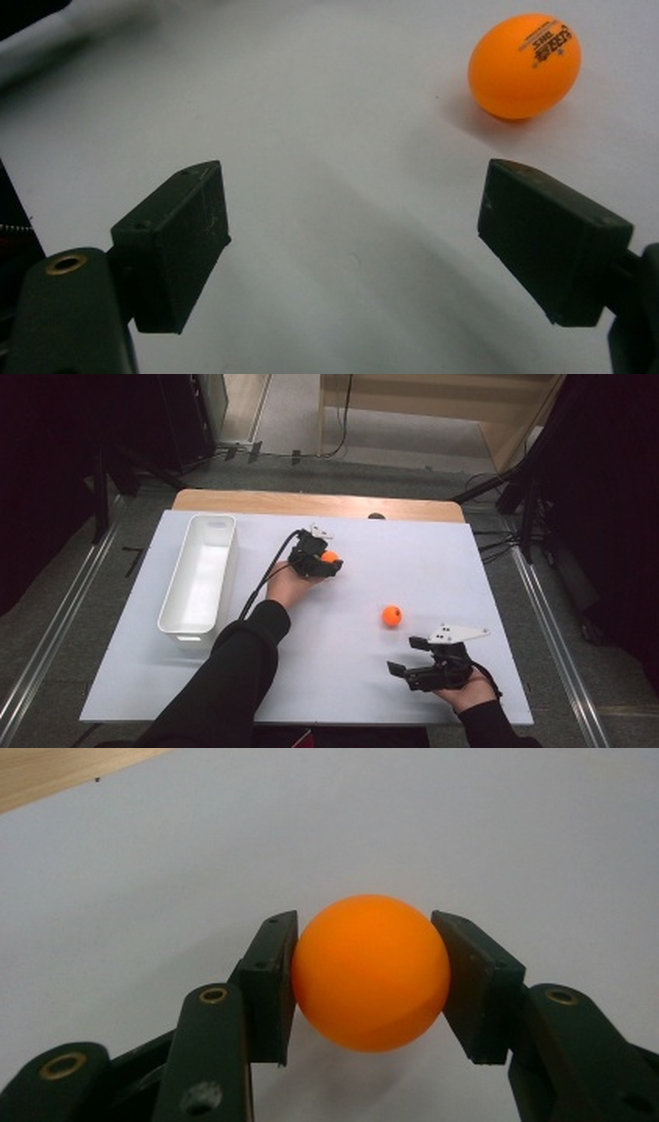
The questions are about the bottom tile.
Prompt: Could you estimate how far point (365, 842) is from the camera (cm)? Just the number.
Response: 17.0

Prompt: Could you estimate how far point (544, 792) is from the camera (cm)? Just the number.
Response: 20.1

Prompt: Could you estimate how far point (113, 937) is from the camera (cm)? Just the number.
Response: 13.6

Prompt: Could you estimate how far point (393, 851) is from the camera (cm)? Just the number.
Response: 16.9

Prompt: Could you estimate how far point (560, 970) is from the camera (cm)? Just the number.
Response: 14.6

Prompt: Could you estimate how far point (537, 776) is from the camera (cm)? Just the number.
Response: 20.7

